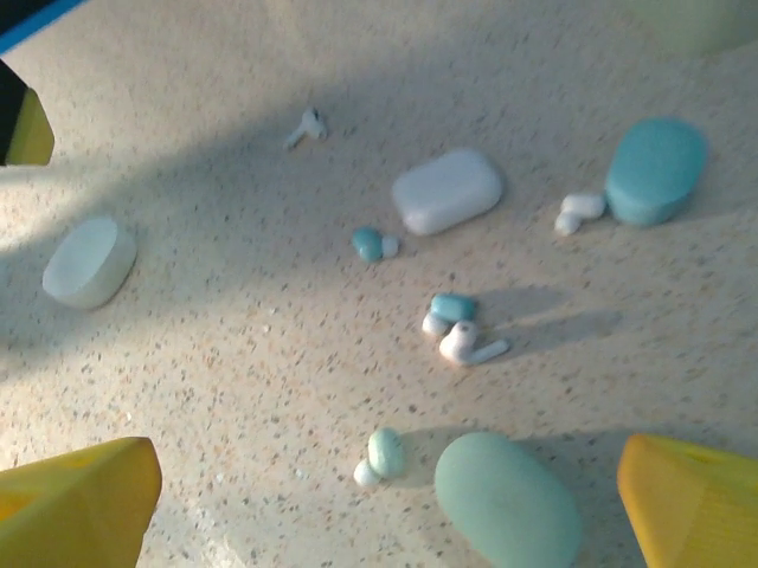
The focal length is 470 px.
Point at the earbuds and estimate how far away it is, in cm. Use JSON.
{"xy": [462, 343], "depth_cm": 21.8}
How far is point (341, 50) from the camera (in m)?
0.365
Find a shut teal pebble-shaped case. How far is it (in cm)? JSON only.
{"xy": [508, 503], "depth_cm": 17.6}
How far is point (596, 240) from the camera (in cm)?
24.7
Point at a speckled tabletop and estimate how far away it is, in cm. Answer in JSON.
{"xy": [238, 379], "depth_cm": 25.0}
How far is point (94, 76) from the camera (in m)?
0.421
